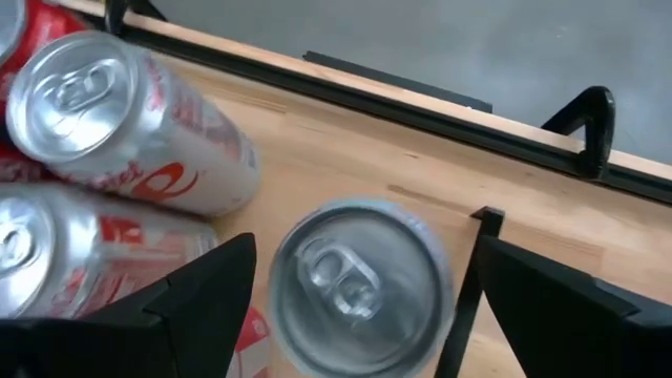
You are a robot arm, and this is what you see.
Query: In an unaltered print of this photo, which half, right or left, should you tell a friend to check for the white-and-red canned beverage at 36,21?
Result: left
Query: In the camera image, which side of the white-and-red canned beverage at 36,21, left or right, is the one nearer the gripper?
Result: right
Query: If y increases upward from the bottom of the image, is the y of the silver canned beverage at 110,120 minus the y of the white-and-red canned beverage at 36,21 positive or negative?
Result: negative
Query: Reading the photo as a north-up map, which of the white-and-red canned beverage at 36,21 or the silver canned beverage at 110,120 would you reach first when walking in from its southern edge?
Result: the silver canned beverage
